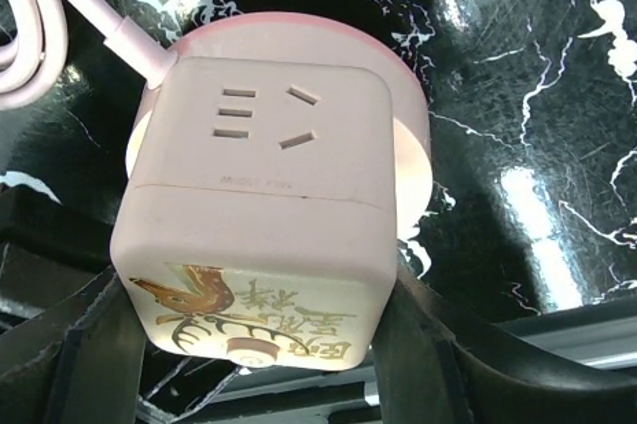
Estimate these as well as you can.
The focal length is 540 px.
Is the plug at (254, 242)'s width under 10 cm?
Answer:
yep
